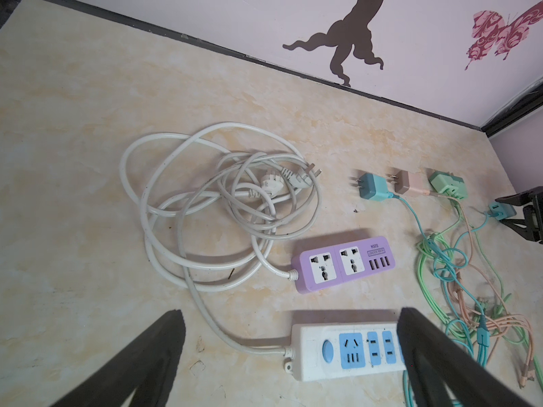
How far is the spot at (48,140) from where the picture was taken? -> 29.6cm
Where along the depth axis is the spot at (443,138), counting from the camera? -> 57.3cm
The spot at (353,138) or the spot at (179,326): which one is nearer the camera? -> the spot at (179,326)
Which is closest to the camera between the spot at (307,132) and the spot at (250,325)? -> the spot at (250,325)
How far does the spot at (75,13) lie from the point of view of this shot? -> 37.4cm
